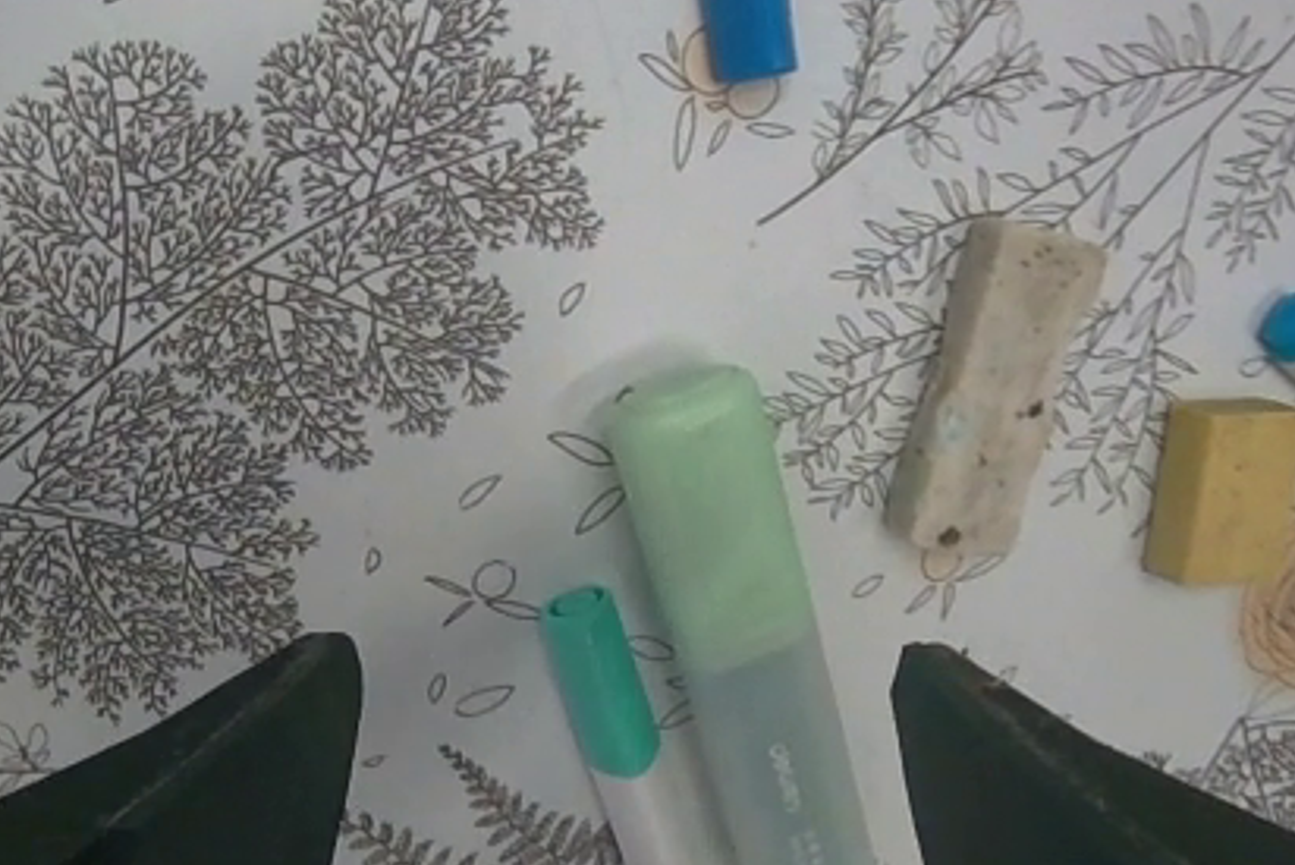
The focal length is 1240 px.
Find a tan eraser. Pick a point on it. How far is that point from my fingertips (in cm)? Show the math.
Where the fingertips would meet: pixel (624, 667), depth ≈ 14.9 cm
Tan eraser: pixel (1026, 284), depth ≈ 19.4 cm
Forward = object depth - fingertip depth = 19.4 - 14.9 = 4.5 cm
Right of the fingertips ≈ 6.3 cm
Down from the fingertips ≈ -5.5 cm
Distance = √(forward² + right² + down²) = √(4.5² + 6.3² + (-5.5)²) = 9.5 cm
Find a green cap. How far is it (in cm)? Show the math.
Position in the image: (693, 441)
Opposite edges: (672, 376), (759, 655)
Apparent span = √((759 - 672)² + (655 - 376)²) = 292 px
Real span ≈ 4.6 cm
Distance from the camera = focal length · real span / apparent span = 1240 · 4.6 / 292 = 19.5 cm
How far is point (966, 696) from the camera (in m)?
0.12
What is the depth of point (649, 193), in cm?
18.6
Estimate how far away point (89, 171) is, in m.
0.16
